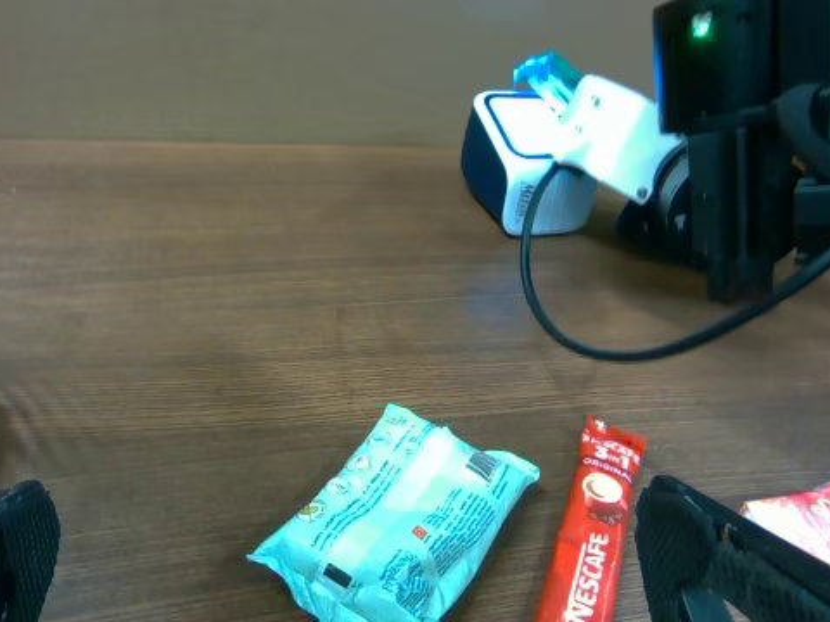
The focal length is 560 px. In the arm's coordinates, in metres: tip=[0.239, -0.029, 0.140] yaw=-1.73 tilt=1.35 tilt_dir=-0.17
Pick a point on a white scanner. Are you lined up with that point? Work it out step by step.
White scanner: pixel (536, 152)
Where the gripper would land, going straight down: below the picture
Error right in the picture ≈ 0.162 m
Error up in the picture ≈ 0.400 m
Picture right, in the arm's axes = (cos(yaw), sin(yaw)) = (cos(-1.73), sin(-1.73)) = (-0.159, -0.987)
Picture up, in the arm's axes = (-sin(yaw), cos(yaw)) = (0.987, -0.159)
Move = error right * picture right + error up * picture up = 0.162 * (-0.159, -0.987) + 0.400 * (0.987, -0.159) = (0.369, -0.223) m
Goal = tip + move = (0.239, -0.029) + (0.369, -0.223) = (0.608, -0.252) m
Distance to move = sqrt(0.369^2 + (-0.223)^2) = 0.431 m
Lined up (within 0.02 m)? 0.431 >= 0.02, so no
